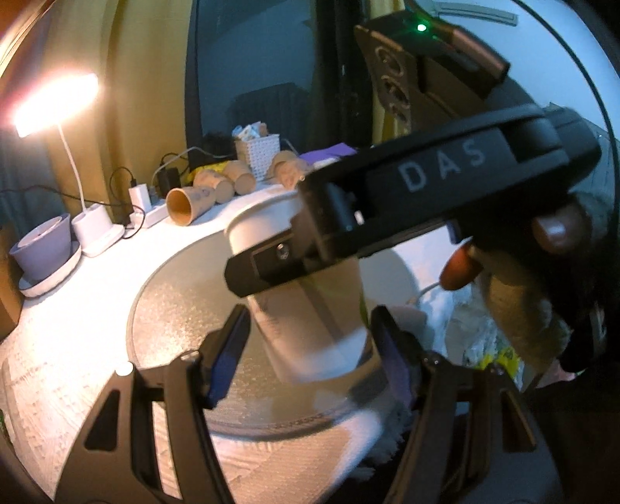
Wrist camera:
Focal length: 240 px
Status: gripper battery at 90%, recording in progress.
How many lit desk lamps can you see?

Just one

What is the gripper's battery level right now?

90%

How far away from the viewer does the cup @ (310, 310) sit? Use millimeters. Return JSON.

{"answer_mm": 103}

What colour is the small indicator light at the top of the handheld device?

The small indicator light is green.

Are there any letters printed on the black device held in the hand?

Yes, there are letters printed on its side.

